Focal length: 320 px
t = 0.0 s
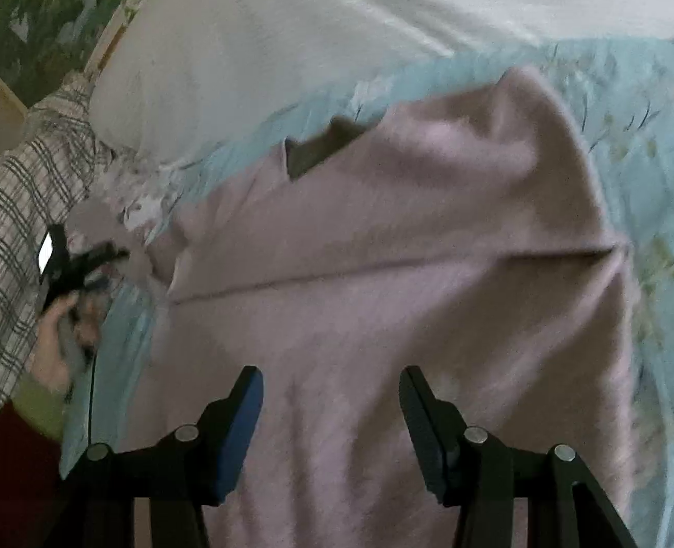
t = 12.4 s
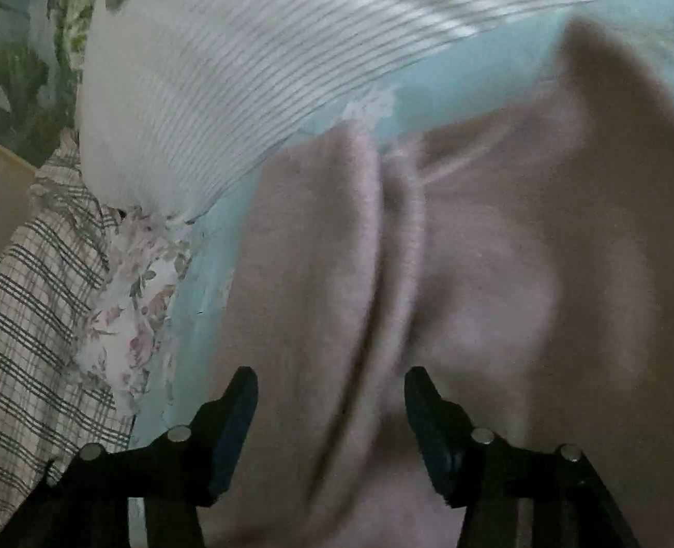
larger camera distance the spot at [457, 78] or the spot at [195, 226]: the spot at [195, 226]
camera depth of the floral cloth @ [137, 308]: 56.3 centimetres
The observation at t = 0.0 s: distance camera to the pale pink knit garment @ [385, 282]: 21.2 centimetres
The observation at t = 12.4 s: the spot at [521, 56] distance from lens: 14.9 centimetres
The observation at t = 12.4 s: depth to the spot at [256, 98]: 30.8 centimetres
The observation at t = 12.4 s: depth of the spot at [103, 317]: 55.4 centimetres
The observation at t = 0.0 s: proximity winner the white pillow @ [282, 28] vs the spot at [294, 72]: the white pillow @ [282, 28]
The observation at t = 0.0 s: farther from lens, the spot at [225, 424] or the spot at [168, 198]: the spot at [168, 198]
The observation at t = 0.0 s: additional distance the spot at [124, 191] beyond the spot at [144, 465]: 55.5 centimetres
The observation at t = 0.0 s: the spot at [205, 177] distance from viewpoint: 50.2 centimetres
